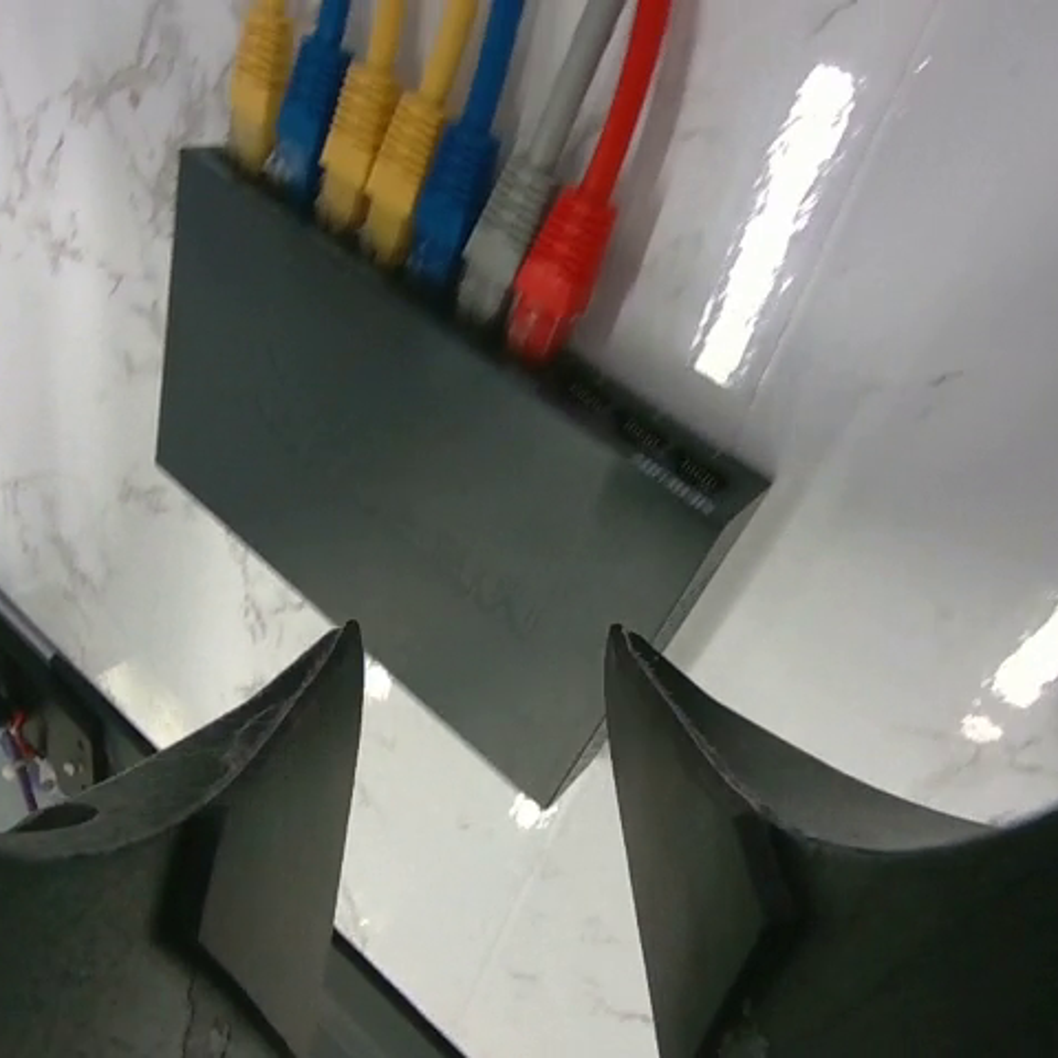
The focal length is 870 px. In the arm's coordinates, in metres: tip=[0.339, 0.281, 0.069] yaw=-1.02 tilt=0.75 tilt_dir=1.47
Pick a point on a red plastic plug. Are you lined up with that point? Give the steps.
Red plastic plug: pixel (556, 276)
Going straight down, the gripper lands at: (590, 569)
Error right in the picture ≈ -0.014 m
Error up in the picture ≈ 0.056 m
Picture right, in the arm's axes = (cos(yaw), sin(yaw)) = (cos(-1.02), sin(-1.02)) = (0.523, -0.852)
Picture up, in the arm's axes = (-sin(yaw), cos(yaw)) = (0.852, 0.523)
Move = error right × picture right + error up × picture up = -0.014 × (0.523, -0.852) + 0.056 × (0.852, 0.523) = (0.040, 0.041) m
New position = tip + move = (0.339, 0.281) + (0.040, 0.041) = (0.379, 0.322) m
Distance to move = √(0.040² + 0.041²) = 0.057 m
Lined up (within 0.02 m)? 0.057 ≥ 0.02, so no
